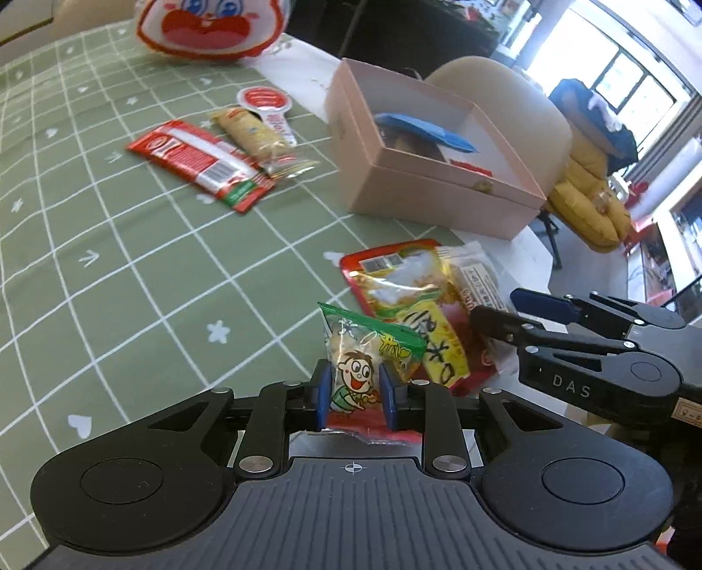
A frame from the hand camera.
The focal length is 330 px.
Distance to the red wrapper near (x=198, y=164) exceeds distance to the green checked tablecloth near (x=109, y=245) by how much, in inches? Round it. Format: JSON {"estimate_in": 2}
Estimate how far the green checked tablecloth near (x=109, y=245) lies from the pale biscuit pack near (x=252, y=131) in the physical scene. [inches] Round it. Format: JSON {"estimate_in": 6}
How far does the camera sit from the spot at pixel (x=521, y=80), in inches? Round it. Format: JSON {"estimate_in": 22}
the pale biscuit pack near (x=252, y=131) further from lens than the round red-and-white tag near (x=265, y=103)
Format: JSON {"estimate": false}
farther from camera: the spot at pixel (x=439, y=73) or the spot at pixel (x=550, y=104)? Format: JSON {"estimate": "spot at pixel (x=439, y=73)"}
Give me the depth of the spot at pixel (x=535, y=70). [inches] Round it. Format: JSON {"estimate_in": 124}
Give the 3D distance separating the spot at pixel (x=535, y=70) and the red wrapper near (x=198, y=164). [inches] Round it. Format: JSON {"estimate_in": 191}
